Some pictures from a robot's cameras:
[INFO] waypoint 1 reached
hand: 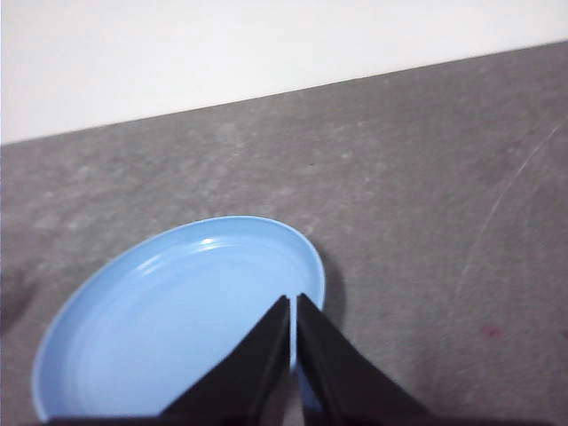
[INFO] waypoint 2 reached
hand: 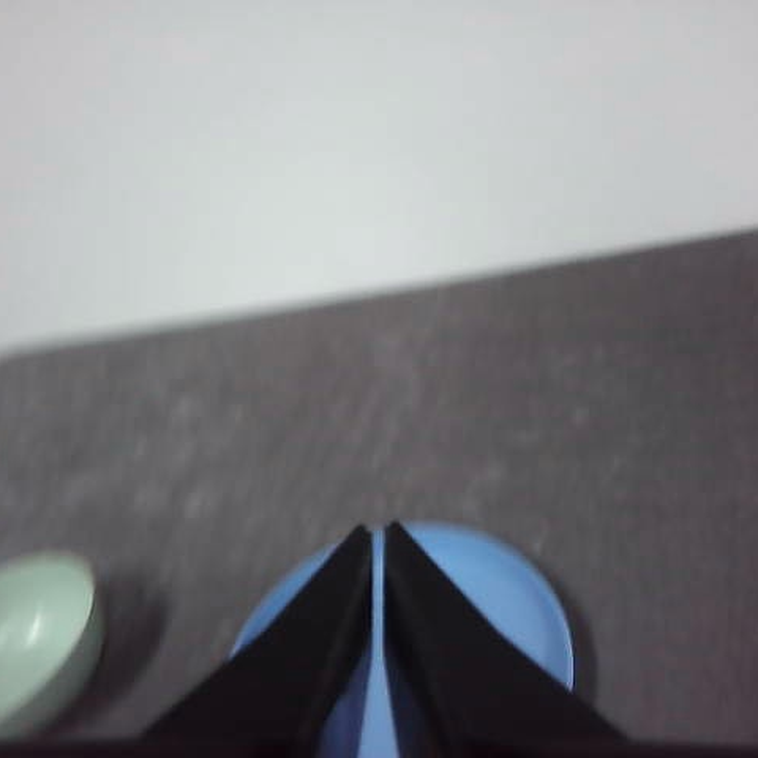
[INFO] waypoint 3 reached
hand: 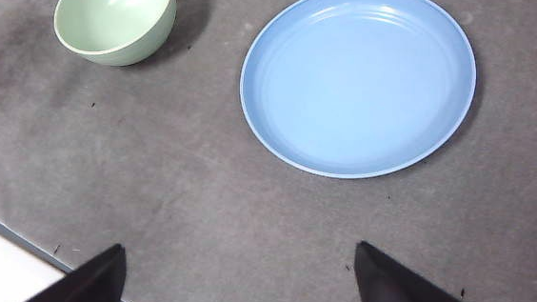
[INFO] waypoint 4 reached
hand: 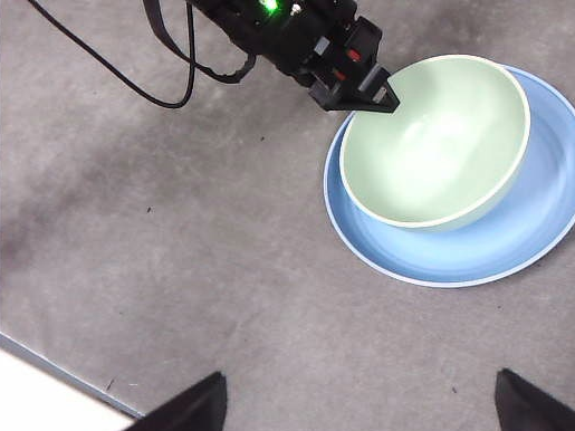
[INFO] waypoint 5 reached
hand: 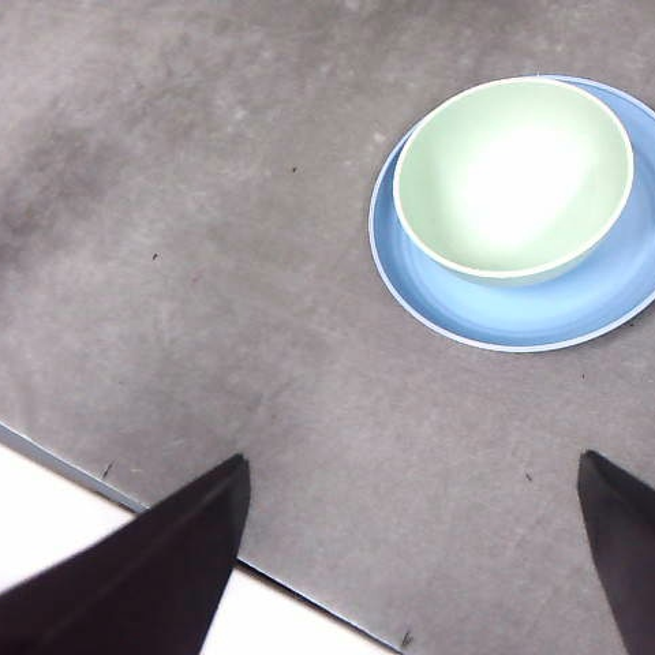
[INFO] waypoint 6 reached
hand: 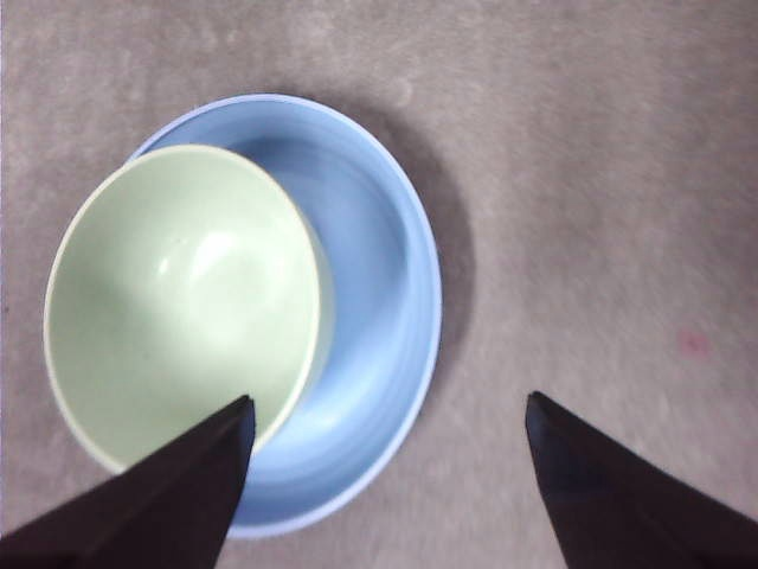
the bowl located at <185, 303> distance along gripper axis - 15.9 centimeters.
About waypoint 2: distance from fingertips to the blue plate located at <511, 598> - 32.9 centimeters.
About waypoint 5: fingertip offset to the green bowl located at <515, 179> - Right 6.9 centimeters, up 1.3 centimeters, forward 32.3 centimeters.
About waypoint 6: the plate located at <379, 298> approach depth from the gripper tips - 12.6 centimeters.
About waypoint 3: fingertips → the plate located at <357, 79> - 31.2 centimeters.
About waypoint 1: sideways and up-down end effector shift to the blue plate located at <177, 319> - Left 8.4 centimeters, down 10.9 centimeters.
